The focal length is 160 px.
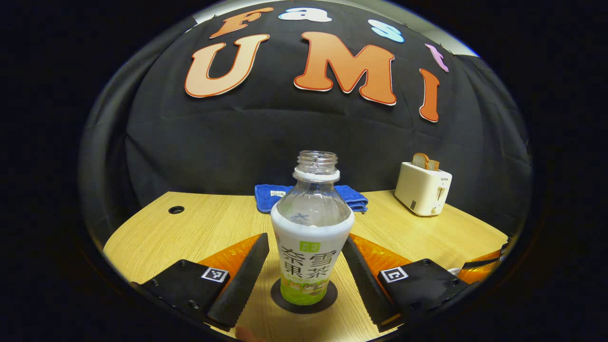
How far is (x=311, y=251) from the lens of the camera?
0.090 metres

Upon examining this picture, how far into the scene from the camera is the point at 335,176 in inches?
3.81

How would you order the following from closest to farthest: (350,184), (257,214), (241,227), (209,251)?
(209,251), (241,227), (257,214), (350,184)

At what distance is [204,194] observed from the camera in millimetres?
466

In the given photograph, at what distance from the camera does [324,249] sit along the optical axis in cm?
9.0

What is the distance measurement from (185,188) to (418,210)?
2.778 ft

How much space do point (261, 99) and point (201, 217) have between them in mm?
436

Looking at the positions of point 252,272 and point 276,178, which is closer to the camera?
point 252,272

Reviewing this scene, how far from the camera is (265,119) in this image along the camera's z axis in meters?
0.439

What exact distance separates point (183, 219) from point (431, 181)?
27.88 inches

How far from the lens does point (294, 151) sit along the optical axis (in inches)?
19.34

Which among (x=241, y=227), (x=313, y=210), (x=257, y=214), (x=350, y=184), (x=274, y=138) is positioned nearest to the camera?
(x=313, y=210)

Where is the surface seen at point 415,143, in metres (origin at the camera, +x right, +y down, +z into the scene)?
(0.492, -0.153, 0.529)

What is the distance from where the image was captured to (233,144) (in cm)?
44.8

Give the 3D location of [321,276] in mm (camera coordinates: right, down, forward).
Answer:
(15, 104, 106)

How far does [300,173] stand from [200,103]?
523 millimetres

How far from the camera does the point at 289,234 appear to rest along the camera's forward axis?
0.089 metres

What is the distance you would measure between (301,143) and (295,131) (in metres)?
0.051

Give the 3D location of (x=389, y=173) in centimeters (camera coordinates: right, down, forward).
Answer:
(36.0, -0.3, 57.6)

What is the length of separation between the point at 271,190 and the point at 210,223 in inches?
9.08

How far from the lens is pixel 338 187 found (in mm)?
544

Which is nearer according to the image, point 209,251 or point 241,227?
point 209,251

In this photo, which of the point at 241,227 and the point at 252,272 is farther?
the point at 241,227
